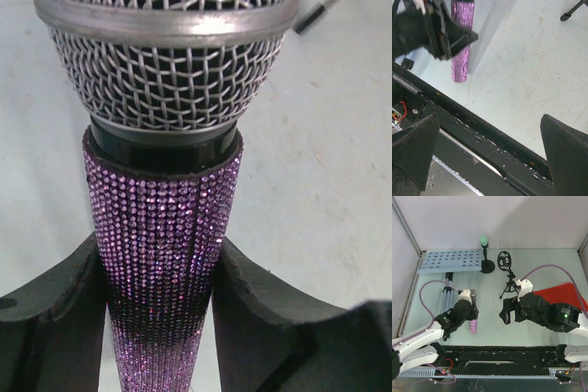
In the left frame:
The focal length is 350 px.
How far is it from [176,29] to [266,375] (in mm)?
61

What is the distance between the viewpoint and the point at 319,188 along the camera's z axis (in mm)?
267

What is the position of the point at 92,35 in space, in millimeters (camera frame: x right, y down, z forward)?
(-17, -27, 57)

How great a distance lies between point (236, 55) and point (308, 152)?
21.8 centimetres

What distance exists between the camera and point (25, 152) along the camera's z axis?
0.20m

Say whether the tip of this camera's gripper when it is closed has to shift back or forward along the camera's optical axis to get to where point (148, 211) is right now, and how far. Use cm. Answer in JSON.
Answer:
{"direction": "back", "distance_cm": 6.8}

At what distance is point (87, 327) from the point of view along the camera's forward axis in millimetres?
74

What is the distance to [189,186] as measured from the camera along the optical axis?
0.08 meters

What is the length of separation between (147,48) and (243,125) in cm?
19.9

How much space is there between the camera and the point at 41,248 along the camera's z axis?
206 millimetres

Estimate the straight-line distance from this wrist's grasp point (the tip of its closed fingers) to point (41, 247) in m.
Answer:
0.10

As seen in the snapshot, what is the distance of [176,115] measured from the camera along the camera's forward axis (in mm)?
66

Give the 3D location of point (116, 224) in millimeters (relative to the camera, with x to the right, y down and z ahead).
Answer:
(-20, 7, 86)

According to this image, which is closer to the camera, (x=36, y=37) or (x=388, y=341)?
(x=388, y=341)

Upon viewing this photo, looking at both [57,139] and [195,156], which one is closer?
[195,156]

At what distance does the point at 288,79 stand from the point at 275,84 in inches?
0.46

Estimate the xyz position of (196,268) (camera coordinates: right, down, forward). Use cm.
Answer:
(0.0, 2.0, 9.9)

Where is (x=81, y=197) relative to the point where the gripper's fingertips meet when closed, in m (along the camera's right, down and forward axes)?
(-0.058, -0.018, 0.066)

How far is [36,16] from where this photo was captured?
8.21 inches

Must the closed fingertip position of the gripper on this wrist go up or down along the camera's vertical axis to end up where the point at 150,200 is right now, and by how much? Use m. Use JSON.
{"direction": "up", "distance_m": 0.017}

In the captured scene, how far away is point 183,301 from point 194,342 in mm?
34

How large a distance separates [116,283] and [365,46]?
278 mm

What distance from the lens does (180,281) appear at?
0.325 feet

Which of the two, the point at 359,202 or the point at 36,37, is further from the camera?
the point at 359,202

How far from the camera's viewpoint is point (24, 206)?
0.670ft

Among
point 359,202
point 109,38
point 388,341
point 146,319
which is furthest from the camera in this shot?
point 359,202

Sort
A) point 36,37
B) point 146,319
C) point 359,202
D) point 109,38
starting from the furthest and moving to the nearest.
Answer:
1. point 359,202
2. point 36,37
3. point 146,319
4. point 109,38
